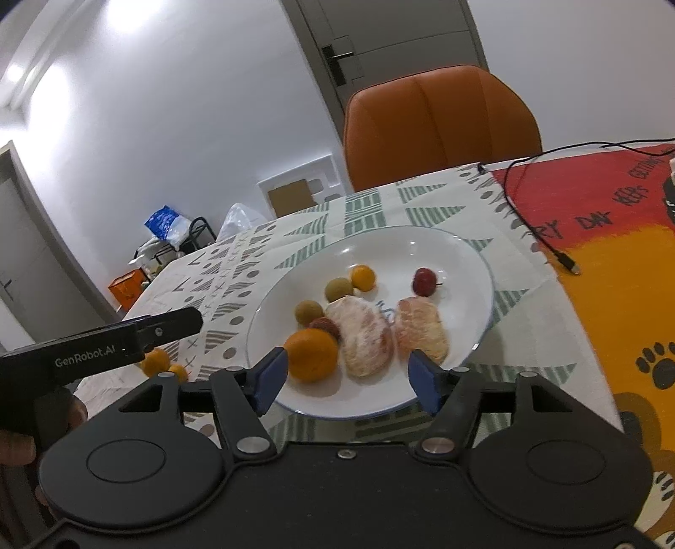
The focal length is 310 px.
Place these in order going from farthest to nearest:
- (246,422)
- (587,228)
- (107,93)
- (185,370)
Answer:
(107,93)
(185,370)
(587,228)
(246,422)

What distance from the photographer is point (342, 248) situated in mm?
327

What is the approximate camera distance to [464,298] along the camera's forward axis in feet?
0.757

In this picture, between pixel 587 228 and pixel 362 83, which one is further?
pixel 362 83

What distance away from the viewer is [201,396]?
3.20 inches

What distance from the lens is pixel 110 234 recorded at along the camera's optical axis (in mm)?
1986

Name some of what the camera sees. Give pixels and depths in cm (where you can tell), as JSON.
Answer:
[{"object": "red fruit", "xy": [425, 281], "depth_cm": 25.8}, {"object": "small orange fruit", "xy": [362, 277], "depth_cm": 29.1}, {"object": "black cable", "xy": [565, 259]}, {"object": "white plate", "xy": [464, 270], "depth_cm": 24.3}, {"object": "orange chair", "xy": [438, 123], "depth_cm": 67.1}]

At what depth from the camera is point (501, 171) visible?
41.0 cm

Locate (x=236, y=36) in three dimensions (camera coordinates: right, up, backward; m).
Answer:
(-0.582, 1.279, -1.222)

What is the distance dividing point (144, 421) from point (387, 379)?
0.183m

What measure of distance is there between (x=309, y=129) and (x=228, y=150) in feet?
1.624

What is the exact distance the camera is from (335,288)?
29.2cm

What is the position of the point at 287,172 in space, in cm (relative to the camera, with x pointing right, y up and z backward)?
(-33.4, 59.2, -166.9)

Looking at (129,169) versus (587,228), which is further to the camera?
(129,169)

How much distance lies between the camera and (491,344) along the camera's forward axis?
0.694 ft

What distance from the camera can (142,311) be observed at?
0.491m

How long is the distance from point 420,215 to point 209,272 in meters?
0.348

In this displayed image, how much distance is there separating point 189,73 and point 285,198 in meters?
0.969
